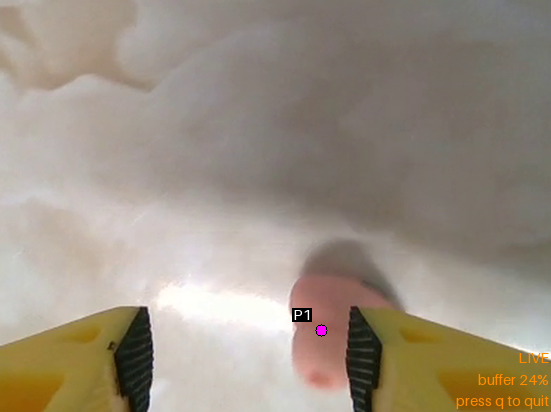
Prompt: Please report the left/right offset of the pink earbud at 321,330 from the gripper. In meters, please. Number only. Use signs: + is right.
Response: +0.014

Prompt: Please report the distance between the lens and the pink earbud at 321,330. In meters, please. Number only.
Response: 0.109

